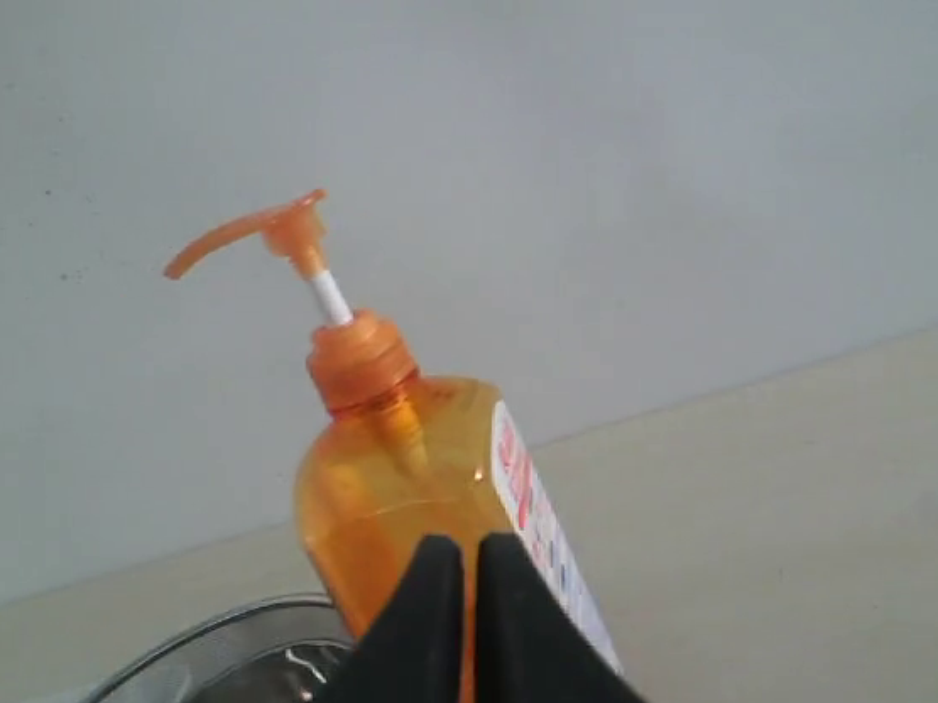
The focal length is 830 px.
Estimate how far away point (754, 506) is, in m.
0.53
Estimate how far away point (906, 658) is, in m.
0.38
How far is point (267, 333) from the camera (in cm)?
69.7
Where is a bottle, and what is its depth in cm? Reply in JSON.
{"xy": [419, 455], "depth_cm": 27.8}
